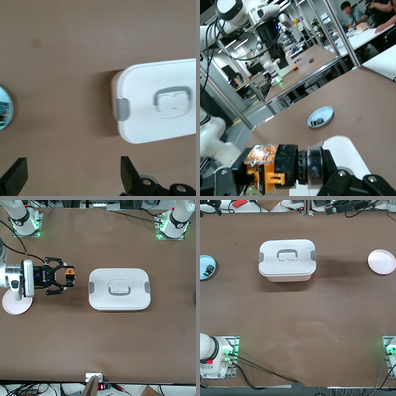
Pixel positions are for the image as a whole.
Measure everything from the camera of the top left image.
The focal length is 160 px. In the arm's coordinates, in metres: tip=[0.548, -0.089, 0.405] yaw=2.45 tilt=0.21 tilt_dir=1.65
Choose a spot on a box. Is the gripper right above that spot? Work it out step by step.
Box: at (165, 100)
Going straight down, the gripper lands at: (65, 90)
Error right in the image ≈ 0.284 m
Error up in the image ≈ -0.013 m
Image right, in the arm's axes = (cos(yaw), sin(yaw)) = (cos(2.45), sin(2.45)) = (-0.770, 0.638)
Image up, in the arm's axes = (-sin(yaw), cos(yaw)) = (-0.638, -0.770)
Move = error right × image right + error up × image up = 0.284 × (-0.770, 0.638) + (-0.013) × (-0.638, -0.770) = (-0.210, 0.191) m
Goal = tip + move = (0.548, -0.089) + (-0.210, 0.191) = (0.338, 0.102) m
Length of the move = √((-0.210)² + 0.191²) = 0.284 m
Lined up (within 0.02 m)? 0.284 ≥ 0.02, so no
